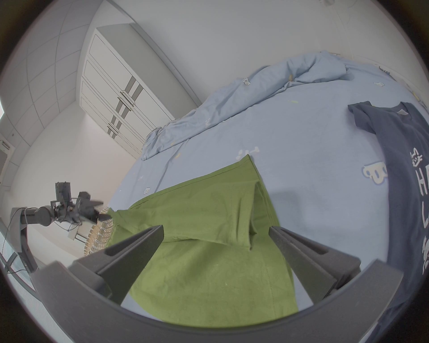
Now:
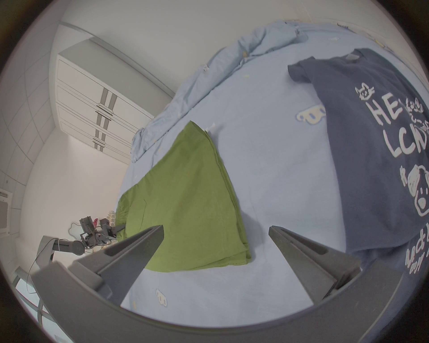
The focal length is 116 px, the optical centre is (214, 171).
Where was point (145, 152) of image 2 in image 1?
[158, 153]
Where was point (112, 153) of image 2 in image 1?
[123, 143]
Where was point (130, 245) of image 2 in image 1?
on the gripper
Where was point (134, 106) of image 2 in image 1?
[157, 103]
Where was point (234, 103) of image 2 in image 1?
[283, 129]
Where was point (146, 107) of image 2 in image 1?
[169, 108]
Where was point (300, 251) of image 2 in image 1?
on the gripper
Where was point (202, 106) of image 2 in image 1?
[237, 122]
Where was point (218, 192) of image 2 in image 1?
[265, 247]
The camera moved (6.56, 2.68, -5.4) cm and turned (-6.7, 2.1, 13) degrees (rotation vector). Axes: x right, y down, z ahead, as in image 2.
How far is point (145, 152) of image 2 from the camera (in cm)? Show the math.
In image 1: (158, 153)
Lens distortion: too large to triangulate
Depth ≈ 70.8 cm
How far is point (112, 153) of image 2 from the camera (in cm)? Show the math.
In image 1: (123, 143)
Lens distortion: too large to triangulate
Depth ≈ 168.4 cm
